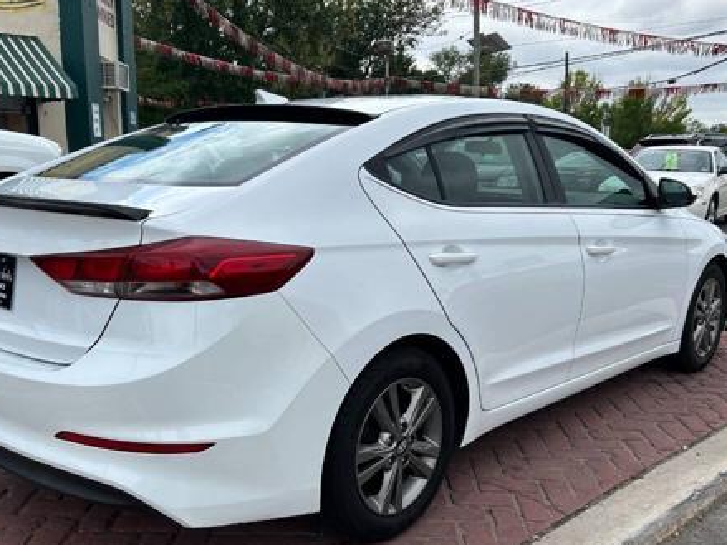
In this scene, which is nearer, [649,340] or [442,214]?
[442,214]

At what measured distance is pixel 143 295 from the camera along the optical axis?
2305mm

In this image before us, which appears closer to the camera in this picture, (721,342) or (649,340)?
(649,340)

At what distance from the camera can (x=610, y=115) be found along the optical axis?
52071 millimetres

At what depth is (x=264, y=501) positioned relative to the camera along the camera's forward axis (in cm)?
246

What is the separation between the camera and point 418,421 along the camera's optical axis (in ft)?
9.73

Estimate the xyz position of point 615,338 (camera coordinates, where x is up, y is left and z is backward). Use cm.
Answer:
(-33, -126, -415)

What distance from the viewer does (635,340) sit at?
4344 mm

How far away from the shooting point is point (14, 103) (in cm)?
1431

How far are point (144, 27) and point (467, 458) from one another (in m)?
32.7

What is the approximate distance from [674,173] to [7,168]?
10870mm

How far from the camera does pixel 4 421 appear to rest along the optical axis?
2.54 meters

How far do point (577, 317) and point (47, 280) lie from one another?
234cm

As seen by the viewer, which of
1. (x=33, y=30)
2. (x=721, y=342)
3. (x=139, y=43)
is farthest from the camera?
(x=139, y=43)

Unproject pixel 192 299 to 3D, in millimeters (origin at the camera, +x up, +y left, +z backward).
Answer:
(-75, 484, -2300)

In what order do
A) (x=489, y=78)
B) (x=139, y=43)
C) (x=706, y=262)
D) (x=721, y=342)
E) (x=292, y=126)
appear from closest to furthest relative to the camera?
(x=292, y=126), (x=706, y=262), (x=721, y=342), (x=139, y=43), (x=489, y=78)

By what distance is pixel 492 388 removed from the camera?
3308 mm

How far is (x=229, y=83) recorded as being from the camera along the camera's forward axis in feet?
106

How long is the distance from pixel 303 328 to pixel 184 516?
2.15 ft

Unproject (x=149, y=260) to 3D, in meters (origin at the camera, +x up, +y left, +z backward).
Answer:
(0.03, 0.61, -2.30)

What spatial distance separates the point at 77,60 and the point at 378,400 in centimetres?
1334

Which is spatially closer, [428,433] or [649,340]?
[428,433]

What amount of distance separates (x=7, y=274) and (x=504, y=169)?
6.85 feet
